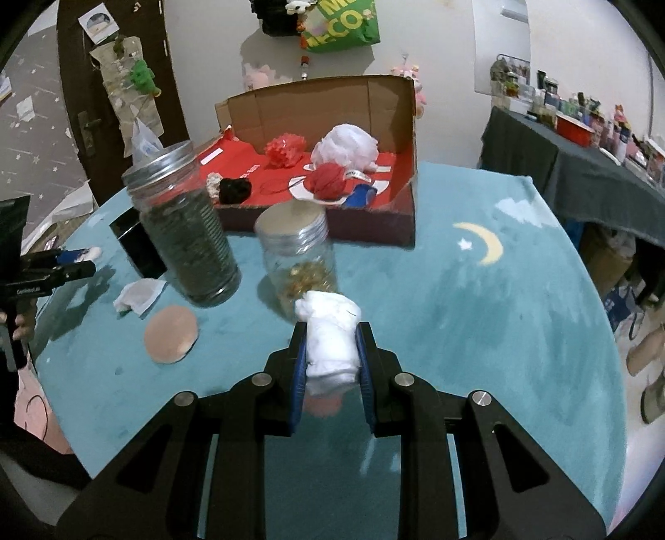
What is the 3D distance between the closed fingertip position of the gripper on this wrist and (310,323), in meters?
0.026

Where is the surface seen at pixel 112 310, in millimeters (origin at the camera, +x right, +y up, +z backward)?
(-236, -49, -200)

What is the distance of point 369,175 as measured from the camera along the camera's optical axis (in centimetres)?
34.0

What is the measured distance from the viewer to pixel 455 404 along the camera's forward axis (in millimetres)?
65

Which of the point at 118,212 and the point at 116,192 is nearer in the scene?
the point at 118,212

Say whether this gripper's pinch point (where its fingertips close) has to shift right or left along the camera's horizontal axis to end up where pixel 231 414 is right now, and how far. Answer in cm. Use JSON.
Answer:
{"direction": "left", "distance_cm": 2.8}

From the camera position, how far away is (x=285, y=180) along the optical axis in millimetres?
349

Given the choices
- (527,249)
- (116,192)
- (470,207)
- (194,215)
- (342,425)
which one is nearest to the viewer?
(342,425)

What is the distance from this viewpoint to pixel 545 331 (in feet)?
0.450

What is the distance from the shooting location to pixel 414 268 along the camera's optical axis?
0.205 m

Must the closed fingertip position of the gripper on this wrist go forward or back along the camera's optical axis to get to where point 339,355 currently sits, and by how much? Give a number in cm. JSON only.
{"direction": "back", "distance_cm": 3.8}

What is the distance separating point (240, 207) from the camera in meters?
0.228

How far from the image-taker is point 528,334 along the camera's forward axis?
140 mm

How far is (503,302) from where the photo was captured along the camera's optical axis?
0.165 meters

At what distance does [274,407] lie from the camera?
0.222ft

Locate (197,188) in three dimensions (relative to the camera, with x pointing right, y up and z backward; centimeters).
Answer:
(-8.9, 5.2, -15.1)

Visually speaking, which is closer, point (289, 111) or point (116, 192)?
point (289, 111)

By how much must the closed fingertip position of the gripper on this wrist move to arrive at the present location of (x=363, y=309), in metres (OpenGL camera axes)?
(0.022, 0.005, -0.051)

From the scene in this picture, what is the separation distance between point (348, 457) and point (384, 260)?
0.511ft

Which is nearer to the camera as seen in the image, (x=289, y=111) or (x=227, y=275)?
(x=227, y=275)

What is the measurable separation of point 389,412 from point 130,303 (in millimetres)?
237

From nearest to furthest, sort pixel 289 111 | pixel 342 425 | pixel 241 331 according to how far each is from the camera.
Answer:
pixel 342 425 < pixel 241 331 < pixel 289 111

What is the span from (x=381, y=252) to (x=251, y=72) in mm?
1398

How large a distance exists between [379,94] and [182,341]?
1.361ft

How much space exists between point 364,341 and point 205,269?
13.5 centimetres

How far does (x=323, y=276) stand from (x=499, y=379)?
0.131 m

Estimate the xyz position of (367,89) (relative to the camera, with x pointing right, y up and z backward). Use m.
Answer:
(0.059, 0.280, -0.336)
